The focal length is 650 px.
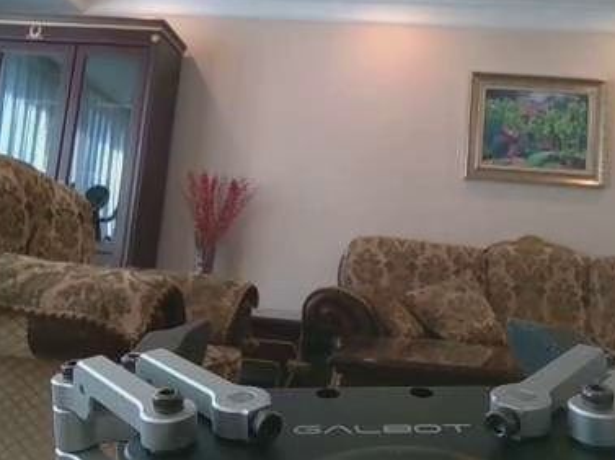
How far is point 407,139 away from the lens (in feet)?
12.179

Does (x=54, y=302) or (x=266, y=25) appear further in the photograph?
(x=266, y=25)

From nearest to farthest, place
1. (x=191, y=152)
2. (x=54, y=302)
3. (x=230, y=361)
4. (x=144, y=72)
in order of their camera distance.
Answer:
(x=54, y=302)
(x=230, y=361)
(x=144, y=72)
(x=191, y=152)

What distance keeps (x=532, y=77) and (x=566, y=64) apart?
22.2 cm

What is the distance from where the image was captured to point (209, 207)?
3604mm

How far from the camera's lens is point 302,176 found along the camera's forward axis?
3.762m

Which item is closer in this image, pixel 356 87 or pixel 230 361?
pixel 230 361

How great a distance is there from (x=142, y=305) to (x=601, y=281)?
8.587 feet

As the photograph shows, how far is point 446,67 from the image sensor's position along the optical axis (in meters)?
3.726

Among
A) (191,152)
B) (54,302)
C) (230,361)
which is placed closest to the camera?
(54,302)

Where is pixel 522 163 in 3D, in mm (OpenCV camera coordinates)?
(1228, -378, 3613)

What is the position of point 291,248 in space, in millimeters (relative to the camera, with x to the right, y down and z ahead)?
(-92, 104, 3725)

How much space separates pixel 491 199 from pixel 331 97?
110.8 cm

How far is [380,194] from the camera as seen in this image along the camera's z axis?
3.699m

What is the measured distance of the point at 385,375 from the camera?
5.195 feet

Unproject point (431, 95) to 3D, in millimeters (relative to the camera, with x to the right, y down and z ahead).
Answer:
(729, -793, 3720)

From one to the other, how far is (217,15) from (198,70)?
377mm

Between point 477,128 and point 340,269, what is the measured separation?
116.1 centimetres

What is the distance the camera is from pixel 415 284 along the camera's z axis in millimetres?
3296

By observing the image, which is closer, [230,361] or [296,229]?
[230,361]

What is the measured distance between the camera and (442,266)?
10.888 feet

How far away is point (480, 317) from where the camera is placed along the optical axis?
10.080 feet

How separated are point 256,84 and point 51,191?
192.6 cm
